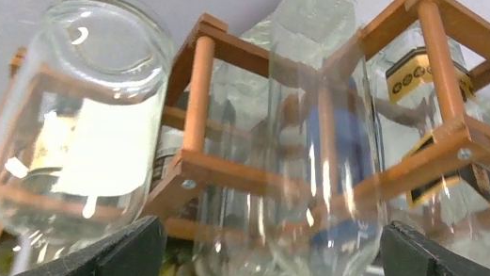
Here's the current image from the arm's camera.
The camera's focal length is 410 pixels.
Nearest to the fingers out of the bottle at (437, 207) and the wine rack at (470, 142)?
It's the wine rack.
